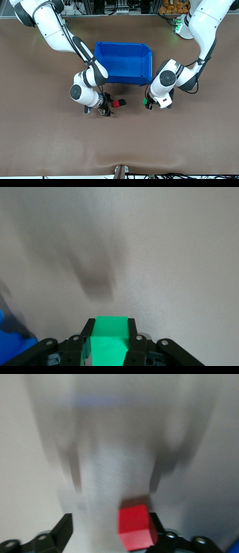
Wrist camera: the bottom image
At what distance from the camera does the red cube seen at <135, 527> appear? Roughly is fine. Approximately 16 cm.
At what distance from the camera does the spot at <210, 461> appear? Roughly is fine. Approximately 16 cm.
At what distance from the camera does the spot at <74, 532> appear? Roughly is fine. Approximately 23 cm.
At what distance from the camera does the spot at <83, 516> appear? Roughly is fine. Approximately 21 cm.
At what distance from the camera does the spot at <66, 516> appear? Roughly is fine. Approximately 14 cm.
